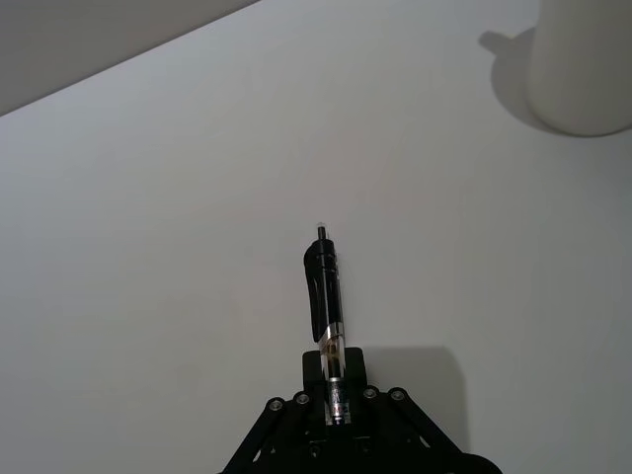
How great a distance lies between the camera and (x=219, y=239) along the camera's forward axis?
0.215 metres

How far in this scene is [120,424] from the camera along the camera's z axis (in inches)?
7.24

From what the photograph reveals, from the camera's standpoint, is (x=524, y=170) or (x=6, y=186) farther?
(x=6, y=186)

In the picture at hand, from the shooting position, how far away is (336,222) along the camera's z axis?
0.679 feet

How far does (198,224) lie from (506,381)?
0.172 meters

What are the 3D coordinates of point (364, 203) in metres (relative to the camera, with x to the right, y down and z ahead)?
(0.025, -0.015, 0.209)

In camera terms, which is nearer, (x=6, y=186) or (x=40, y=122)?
(x=6, y=186)

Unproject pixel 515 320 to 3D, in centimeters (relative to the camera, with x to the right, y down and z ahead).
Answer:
(8.7, 3.9, 17.1)

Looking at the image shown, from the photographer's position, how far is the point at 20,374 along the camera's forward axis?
20.2 cm

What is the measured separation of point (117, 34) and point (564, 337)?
34.5cm

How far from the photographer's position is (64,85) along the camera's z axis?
304 millimetres

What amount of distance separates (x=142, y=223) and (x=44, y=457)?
0.124 metres

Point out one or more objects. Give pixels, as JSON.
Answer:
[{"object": "clear-and-black pen", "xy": [326, 297]}]

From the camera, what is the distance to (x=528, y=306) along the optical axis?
17.2cm

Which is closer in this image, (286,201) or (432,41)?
(286,201)

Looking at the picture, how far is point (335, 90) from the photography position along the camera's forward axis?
0.247 metres

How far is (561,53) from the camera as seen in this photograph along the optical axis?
174 millimetres

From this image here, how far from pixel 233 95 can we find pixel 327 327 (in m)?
0.171
